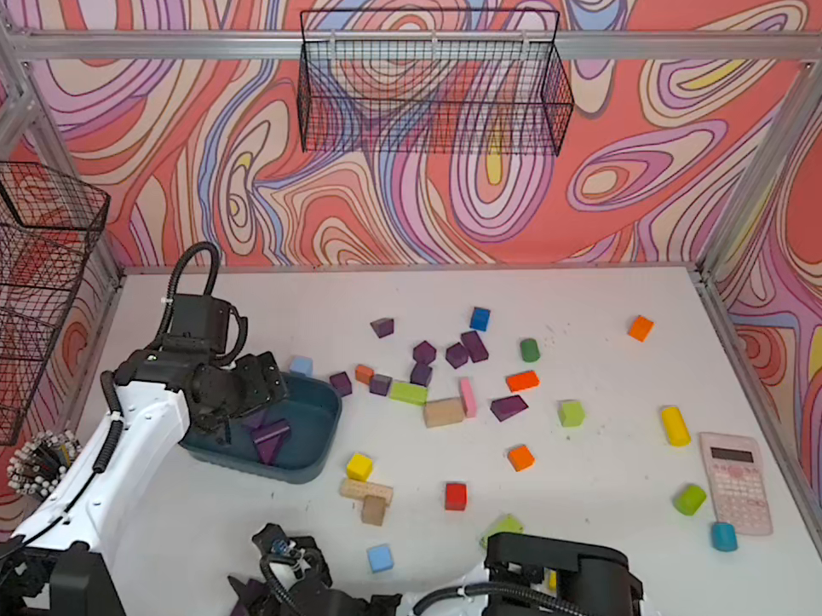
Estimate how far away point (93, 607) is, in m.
0.420
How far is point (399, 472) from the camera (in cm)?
95.3
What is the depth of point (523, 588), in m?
0.559
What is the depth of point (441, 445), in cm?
99.0
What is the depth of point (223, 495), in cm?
93.5
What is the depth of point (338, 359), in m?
1.087
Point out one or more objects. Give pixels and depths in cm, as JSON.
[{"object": "natural wood block", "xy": [438, 413], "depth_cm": 101.0}, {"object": "engraved wood block", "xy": [354, 489], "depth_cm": 92.2}, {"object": "purple flat brick", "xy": [503, 408], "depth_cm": 101.8}, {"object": "purple cube brick", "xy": [476, 348], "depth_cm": 109.6}, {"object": "lime green long brick", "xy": [411, 393], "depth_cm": 104.3}]
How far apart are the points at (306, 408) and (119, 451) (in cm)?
51.4
